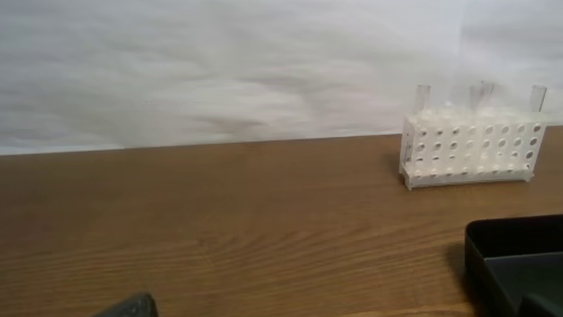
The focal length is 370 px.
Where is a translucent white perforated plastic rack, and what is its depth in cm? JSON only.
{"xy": [473, 145], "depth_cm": 46.9}
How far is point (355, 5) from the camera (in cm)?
54.2
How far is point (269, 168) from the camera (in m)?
0.542
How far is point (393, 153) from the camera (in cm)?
58.8
